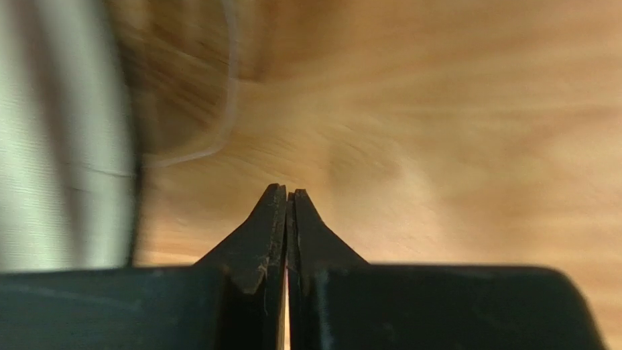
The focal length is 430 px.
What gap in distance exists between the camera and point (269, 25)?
222 mm

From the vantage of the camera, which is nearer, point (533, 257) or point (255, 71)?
point (533, 257)

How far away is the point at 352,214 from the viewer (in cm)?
21.4

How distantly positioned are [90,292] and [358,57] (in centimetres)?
18.3

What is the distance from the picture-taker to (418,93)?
0.189 metres

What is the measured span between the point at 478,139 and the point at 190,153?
0.167 metres

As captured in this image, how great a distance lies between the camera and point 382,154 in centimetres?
20.1

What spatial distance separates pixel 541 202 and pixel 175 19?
210 millimetres

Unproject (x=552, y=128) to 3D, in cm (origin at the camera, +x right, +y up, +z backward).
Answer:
(9.1, 1.8, -16.5)

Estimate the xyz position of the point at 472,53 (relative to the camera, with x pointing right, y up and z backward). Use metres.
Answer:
(0.065, 0.049, -0.175)

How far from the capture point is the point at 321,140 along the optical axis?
0.217 m

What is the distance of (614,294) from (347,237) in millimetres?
108

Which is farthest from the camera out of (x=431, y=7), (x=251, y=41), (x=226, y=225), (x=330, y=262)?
(x=226, y=225)

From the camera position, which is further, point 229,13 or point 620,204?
point 229,13

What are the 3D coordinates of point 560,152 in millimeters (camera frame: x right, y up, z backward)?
(93, 9, -165)

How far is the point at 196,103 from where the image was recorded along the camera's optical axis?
0.254 metres

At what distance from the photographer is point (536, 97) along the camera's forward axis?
0.166 meters

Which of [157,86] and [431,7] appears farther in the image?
[157,86]

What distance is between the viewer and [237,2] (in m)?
0.227

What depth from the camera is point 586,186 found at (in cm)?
16.3

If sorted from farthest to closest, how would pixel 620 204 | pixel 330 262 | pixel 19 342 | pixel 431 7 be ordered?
pixel 431 7, pixel 620 204, pixel 330 262, pixel 19 342

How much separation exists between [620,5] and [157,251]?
27.9cm
